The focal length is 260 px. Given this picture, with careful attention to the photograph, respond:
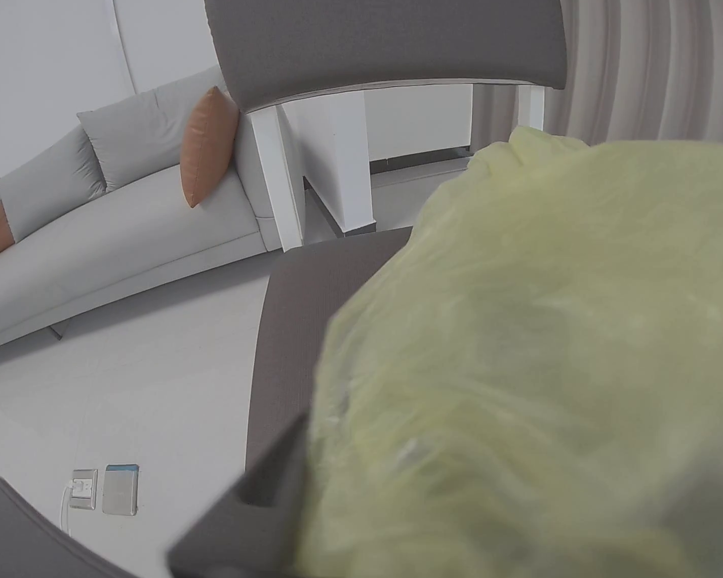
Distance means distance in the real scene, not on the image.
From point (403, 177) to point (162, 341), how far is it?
1.556 m

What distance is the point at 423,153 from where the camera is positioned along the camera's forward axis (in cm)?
167.6

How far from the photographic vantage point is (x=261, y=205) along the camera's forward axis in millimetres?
748

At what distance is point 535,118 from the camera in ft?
0.896

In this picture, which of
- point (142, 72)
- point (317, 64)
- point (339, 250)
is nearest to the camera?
point (317, 64)

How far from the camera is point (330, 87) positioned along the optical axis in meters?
0.211

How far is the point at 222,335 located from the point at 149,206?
48.6cm

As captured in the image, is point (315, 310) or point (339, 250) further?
point (339, 250)

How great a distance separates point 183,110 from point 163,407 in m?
1.169

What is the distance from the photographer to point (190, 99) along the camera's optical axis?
82.9 cm

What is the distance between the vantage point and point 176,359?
718mm

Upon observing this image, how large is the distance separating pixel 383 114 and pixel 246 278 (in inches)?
49.96

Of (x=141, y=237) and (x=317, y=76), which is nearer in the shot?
(x=317, y=76)

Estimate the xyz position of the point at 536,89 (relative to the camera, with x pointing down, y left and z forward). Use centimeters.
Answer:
(-25.1, -23.1, 24.5)

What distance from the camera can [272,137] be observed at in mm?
260

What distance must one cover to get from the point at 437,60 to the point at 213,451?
0.819 meters

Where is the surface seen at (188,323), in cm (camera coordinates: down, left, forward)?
(13.4, 62.3, 82.9)

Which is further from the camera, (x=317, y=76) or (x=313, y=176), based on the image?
(x=313, y=176)

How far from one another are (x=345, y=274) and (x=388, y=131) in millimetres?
1579

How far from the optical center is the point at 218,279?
0.997 meters

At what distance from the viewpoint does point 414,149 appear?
1.634 m

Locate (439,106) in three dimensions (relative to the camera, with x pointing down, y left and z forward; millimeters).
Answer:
(-1210, -539, 1485)

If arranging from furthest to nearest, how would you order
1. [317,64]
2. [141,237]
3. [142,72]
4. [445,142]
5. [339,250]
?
[445,142]
[142,72]
[141,237]
[339,250]
[317,64]
